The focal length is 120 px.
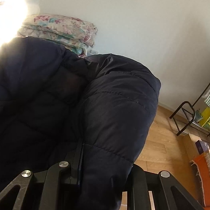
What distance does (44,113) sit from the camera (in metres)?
0.16

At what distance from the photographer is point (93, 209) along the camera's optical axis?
0.217 ft

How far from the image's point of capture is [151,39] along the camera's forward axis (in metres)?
1.19

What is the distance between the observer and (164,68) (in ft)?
4.60

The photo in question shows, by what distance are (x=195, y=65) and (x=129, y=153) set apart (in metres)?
1.80

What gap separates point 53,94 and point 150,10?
4.551 ft

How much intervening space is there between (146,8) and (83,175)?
57.30 inches

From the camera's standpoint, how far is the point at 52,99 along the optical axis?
171 millimetres

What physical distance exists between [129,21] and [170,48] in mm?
572

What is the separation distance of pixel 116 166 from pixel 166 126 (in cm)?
148.2

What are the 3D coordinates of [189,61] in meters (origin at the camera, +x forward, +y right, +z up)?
(1.290, 1.113, 0.559)

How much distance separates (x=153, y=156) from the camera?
953 mm

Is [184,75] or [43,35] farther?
[184,75]

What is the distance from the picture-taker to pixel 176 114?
1681mm

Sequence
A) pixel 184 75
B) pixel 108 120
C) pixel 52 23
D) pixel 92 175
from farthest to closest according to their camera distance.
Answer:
pixel 184 75
pixel 52 23
pixel 108 120
pixel 92 175

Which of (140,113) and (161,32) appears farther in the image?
(161,32)

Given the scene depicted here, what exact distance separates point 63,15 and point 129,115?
136.7cm

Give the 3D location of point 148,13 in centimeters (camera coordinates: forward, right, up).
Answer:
(100.4, 48.4, 95.4)

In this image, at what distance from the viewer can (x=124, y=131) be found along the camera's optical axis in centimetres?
10.0

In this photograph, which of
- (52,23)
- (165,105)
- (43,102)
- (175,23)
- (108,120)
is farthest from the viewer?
(165,105)

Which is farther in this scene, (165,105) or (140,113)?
(165,105)

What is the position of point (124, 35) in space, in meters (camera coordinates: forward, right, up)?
(1.192, 0.222, 0.732)

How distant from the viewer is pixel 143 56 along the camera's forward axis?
133.7 centimetres
